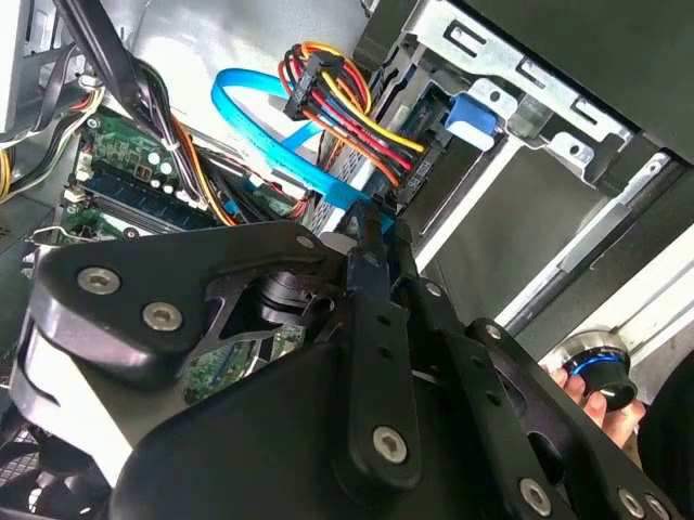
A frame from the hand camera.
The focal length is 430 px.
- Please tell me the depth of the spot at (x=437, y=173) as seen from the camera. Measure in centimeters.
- 15.9 cm.
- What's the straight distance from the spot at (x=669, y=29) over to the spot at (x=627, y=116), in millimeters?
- 23 mm.
